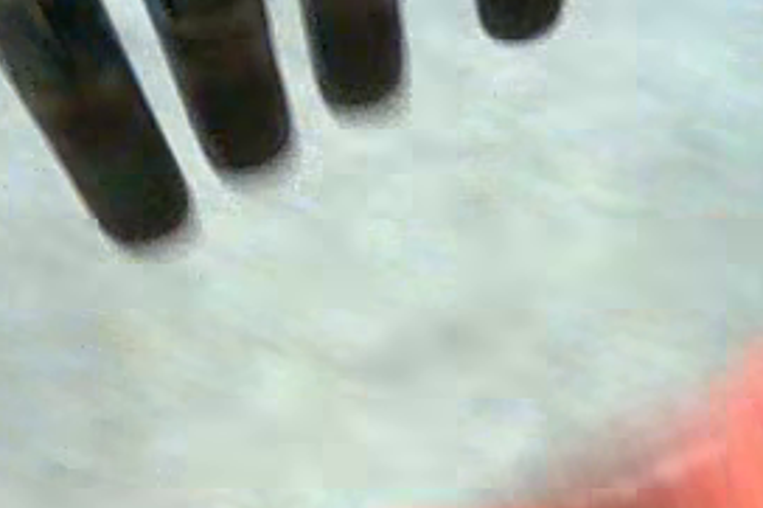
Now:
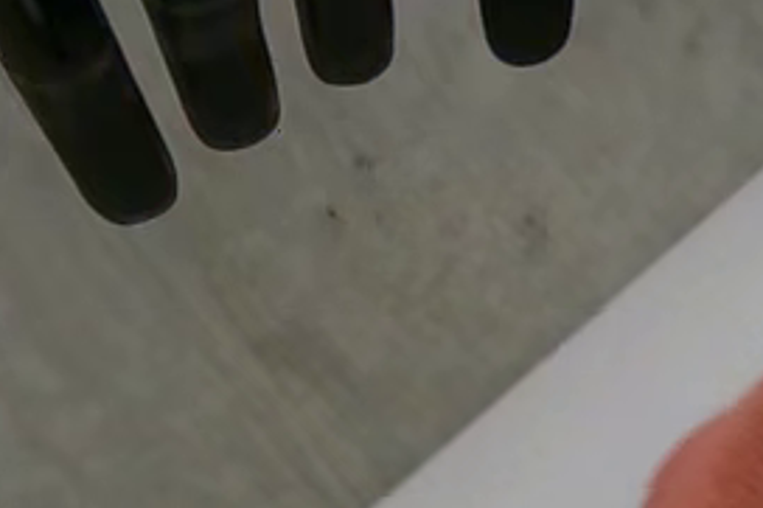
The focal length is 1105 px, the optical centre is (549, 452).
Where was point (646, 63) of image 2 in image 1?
[440, 410]
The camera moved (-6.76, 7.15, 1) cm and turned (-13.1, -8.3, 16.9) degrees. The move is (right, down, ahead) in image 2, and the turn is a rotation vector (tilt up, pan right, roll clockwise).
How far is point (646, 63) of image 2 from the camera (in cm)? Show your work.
Match in image 1: (440, 410)
Lens distortion: small
Corrected for the turn = (440, 410) rotated by (13.1, 8.3, -16.9) degrees = (552, 166)
Parallax in y = 166 − 63 = 103 px
Pixels from centre = 166 − 452 = -286 px
Depth = (focal length × move down − pixels from centre × move ahead) ÷ parallax = (1105 × 7.15 − (-286) × 1) ÷ 103 = (7900.75 − (-286)) ÷ 103 = 8186.75 ÷ 103 = 79.5 cm
